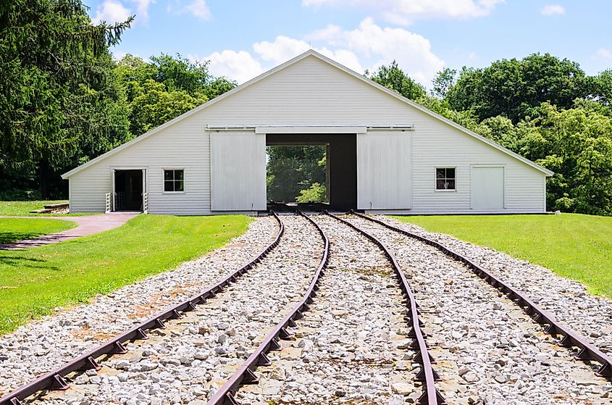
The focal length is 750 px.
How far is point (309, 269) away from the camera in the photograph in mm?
13539

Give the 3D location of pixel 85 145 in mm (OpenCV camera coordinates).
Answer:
(-14230, -3686, 48188)

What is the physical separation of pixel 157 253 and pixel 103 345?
1053 cm

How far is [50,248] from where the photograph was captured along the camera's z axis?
1833 cm

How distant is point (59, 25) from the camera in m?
22.6

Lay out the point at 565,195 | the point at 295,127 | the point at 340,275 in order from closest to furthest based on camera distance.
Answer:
the point at 340,275 < the point at 295,127 < the point at 565,195

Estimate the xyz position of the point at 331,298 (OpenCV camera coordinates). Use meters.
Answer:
(0.35, 1.34, 10.38)

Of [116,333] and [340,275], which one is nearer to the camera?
[116,333]

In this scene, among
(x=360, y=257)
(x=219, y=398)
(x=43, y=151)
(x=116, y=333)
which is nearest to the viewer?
(x=219, y=398)

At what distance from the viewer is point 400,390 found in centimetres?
591

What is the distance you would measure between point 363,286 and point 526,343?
13.5 ft

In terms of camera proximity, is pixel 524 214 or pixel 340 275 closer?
pixel 340 275

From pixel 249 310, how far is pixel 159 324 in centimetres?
141

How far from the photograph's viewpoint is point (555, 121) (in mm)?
48719

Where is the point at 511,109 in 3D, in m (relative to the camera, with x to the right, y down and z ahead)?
(19.99, -9.01, 72.69)

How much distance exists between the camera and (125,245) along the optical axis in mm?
19328

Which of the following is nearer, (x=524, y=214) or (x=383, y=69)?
(x=524, y=214)

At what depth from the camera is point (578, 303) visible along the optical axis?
10008 millimetres

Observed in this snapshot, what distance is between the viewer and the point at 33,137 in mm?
19219

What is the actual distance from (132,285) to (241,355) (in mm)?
5423

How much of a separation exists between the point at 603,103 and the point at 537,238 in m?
56.4

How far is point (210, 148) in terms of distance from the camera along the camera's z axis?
3250 centimetres

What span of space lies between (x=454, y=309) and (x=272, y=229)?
14394 mm
